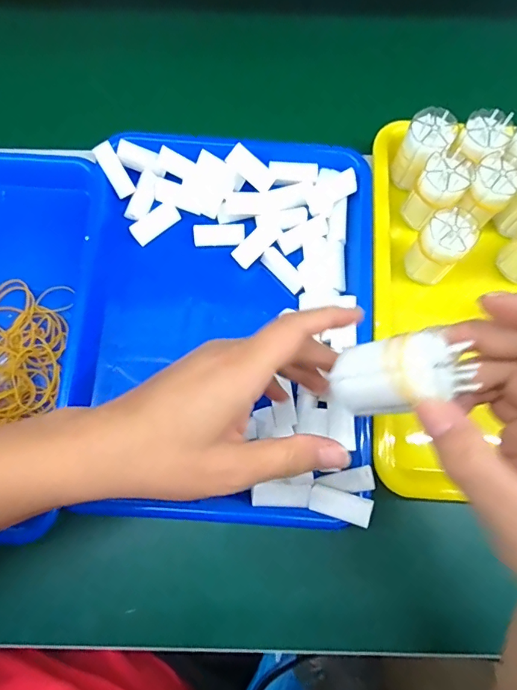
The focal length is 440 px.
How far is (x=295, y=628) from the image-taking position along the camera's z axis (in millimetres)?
338

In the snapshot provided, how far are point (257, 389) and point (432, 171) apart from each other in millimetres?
249

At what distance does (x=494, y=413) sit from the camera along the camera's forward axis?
258 mm

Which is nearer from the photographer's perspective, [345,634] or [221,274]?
[345,634]

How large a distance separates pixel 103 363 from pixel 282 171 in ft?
0.784

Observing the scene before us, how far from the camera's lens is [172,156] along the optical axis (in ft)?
1.349

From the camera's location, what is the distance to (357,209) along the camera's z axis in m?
0.413

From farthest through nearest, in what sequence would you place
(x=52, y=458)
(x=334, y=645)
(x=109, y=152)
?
(x=109, y=152) → (x=334, y=645) → (x=52, y=458)

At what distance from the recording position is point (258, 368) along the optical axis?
0.239 m

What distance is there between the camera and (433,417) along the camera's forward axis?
0.205 meters

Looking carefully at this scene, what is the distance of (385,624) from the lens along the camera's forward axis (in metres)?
0.337

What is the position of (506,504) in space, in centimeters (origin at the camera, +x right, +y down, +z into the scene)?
(10.5, 6.8, 18.8)

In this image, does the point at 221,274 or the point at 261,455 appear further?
the point at 221,274

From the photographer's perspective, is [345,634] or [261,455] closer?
[261,455]

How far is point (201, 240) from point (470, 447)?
11.51 inches

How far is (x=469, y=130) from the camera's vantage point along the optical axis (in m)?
0.379

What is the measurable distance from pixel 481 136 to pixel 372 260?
0.422 ft

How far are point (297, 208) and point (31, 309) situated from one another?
0.837 ft

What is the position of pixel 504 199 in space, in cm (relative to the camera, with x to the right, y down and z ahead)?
(19.9, -11.7, 37.2)

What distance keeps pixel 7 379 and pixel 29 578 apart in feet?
0.526

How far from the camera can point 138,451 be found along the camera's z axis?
23.2 cm

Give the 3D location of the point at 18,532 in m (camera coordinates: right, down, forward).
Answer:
(-0.178, 0.139, 0.318)

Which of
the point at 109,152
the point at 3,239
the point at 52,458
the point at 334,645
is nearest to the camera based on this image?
the point at 52,458
